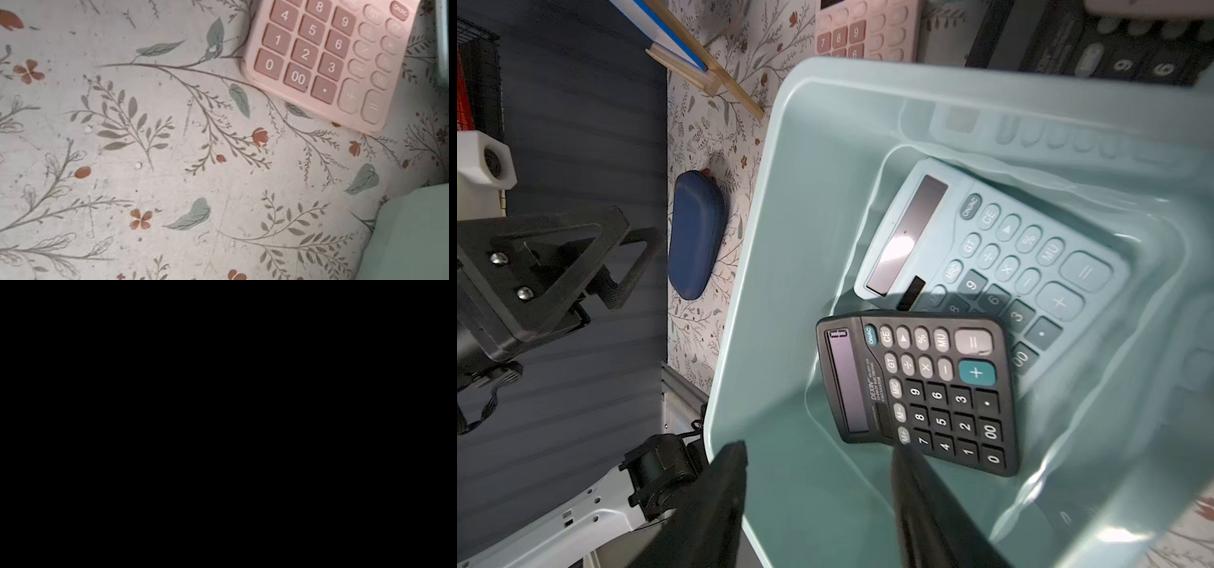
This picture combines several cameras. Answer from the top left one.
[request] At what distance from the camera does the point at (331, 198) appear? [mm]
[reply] 286 mm
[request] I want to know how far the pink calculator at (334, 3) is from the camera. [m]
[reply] 0.282 m
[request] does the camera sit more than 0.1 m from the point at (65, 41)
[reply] yes
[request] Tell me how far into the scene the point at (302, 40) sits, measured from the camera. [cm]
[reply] 27.6 cm
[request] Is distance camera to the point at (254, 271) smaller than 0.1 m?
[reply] no
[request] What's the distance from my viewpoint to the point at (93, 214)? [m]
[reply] 0.253 m
